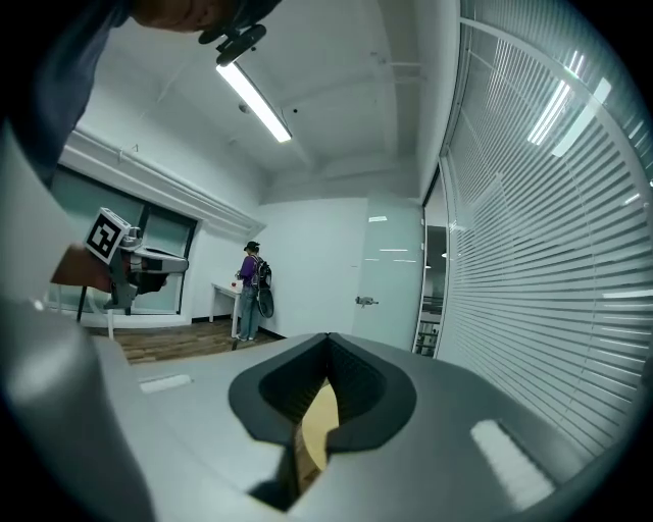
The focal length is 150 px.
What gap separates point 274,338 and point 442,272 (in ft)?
9.644

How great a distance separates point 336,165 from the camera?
2.684 m

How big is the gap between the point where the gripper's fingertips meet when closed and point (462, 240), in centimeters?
111.6

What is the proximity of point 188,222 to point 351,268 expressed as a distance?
2878 millimetres

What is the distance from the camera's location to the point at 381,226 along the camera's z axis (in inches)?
65.97

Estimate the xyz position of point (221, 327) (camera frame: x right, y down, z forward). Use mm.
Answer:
(-1877, 1233, 2272)

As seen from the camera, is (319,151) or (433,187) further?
(319,151)

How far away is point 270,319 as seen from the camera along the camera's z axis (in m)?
2.542

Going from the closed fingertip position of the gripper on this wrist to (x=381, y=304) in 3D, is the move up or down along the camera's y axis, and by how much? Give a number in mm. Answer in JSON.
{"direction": "down", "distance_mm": 447}

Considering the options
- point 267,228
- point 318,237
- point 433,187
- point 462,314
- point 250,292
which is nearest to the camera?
point 462,314

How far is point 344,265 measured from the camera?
2270mm

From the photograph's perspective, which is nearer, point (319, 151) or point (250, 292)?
point (250, 292)

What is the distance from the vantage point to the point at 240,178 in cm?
258.5

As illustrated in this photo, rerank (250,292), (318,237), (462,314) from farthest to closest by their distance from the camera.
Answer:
(318,237) > (250,292) > (462,314)

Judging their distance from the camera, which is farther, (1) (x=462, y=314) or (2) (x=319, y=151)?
(2) (x=319, y=151)

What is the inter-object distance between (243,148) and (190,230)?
184.3cm

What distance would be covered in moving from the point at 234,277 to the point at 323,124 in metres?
3.210

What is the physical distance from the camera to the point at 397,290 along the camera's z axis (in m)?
1.667

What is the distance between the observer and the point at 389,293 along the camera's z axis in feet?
5.334

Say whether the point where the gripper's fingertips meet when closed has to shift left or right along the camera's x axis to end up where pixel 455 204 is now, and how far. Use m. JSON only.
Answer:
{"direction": "right", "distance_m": 0.923}

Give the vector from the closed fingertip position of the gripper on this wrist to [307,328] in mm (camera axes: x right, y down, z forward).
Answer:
(-316, 1063, 2185)

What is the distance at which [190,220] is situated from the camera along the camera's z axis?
2.129 meters

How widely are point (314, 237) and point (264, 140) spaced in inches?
78.52

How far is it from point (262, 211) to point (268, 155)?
1.164 metres

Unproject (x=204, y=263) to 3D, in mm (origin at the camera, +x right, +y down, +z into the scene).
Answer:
(-2158, 94, 2269)

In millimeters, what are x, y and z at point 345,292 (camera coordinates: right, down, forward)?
(251, 494, 2198)

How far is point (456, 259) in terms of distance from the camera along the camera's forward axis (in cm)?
85.8
